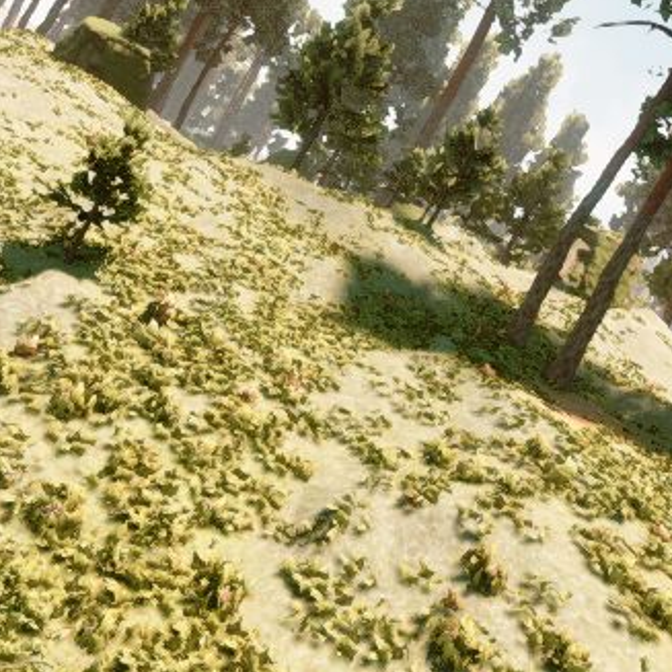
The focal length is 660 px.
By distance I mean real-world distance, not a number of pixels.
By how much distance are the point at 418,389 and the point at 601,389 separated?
1011 cm

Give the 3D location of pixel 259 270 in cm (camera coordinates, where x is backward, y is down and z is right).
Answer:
(-1876, -193, -207)

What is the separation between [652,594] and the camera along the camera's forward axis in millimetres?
10298

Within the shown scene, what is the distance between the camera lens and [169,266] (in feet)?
56.6

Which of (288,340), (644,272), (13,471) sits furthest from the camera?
(644,272)

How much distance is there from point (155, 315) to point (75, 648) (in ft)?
25.4

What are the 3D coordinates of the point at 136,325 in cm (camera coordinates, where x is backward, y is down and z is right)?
(-1416, -28, -408)

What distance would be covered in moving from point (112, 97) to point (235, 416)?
1970cm

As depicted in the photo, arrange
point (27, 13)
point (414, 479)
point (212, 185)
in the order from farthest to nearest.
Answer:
point (27, 13), point (212, 185), point (414, 479)

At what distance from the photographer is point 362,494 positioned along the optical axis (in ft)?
38.0

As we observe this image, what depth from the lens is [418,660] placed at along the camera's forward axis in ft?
29.6

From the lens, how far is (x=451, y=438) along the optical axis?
45.8ft

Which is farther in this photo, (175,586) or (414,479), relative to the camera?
(414,479)

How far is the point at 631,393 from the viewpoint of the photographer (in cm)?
2230

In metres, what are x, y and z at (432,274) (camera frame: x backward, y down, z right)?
(-24.48, -2.40, 3.73)

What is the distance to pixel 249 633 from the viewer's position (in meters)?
9.00

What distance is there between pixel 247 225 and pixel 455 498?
12590mm

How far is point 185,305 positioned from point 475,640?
1019 cm

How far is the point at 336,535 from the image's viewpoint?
34.8 ft

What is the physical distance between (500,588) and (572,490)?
317cm

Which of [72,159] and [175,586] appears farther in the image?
[72,159]

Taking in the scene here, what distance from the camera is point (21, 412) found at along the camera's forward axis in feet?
38.0

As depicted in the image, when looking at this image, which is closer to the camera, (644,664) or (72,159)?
(644,664)
